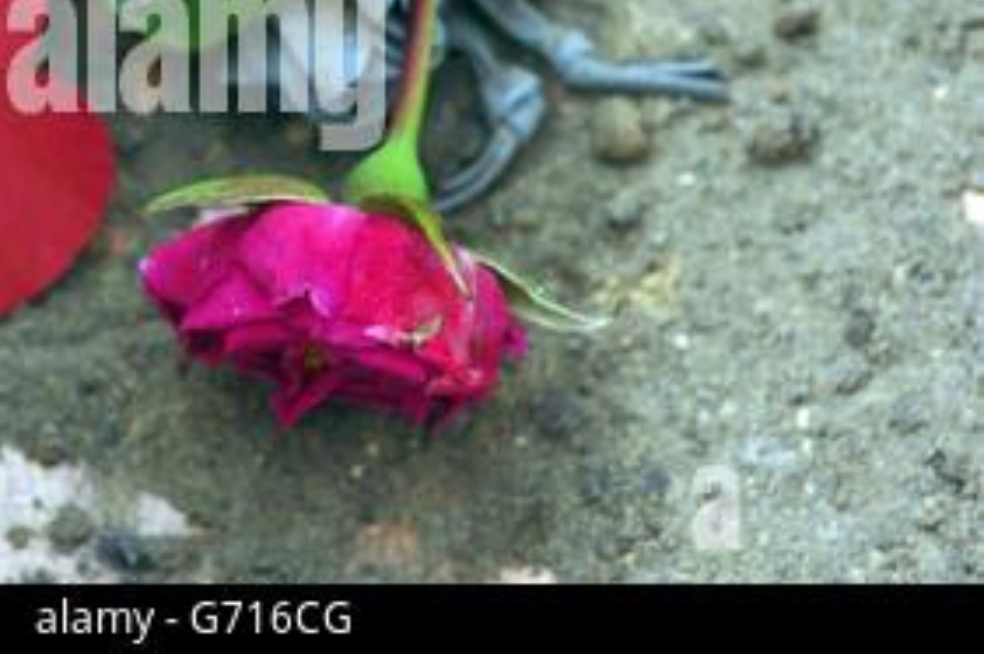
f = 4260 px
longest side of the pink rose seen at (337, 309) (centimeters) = 4.2
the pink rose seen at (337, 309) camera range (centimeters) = 45.3
